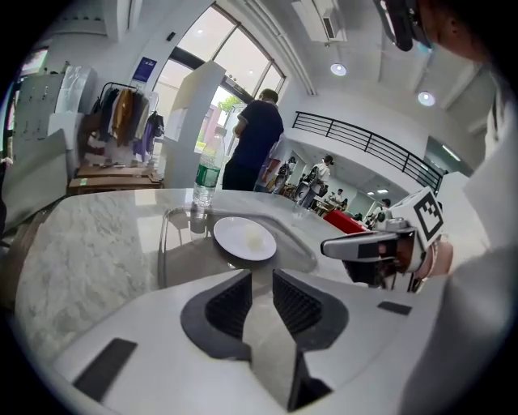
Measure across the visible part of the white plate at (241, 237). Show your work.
Actual span: about 15.4 cm
Edges: (215, 227), (275, 251)
Apparent span = sqrt((275 - 215)^2 + (251 - 227)^2) = 65 px
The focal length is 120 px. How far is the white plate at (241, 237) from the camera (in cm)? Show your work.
Depth = focal length * actual span / apparent span = 120 * 15.4 / 65 = 28.4 cm
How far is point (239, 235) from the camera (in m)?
0.297
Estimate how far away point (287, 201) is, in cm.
88.7
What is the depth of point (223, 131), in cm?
29.4
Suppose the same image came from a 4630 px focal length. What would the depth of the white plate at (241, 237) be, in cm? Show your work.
Depth = focal length * actual span / apparent span = 4630 * 15.4 / 65 = 1097.0 cm
